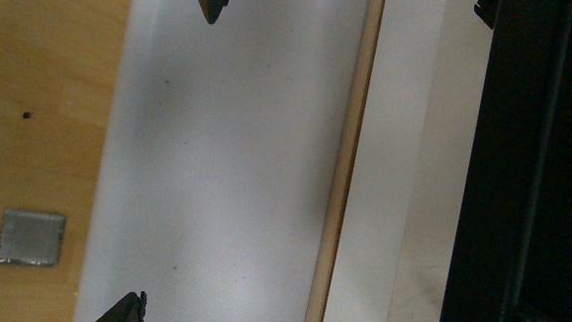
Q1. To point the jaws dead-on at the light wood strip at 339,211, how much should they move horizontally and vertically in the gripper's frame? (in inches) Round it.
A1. 2 in to the right / 3 in down.

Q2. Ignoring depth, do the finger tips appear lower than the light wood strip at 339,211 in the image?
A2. Yes.

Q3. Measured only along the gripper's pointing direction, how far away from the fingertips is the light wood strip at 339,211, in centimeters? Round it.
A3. 19 cm.

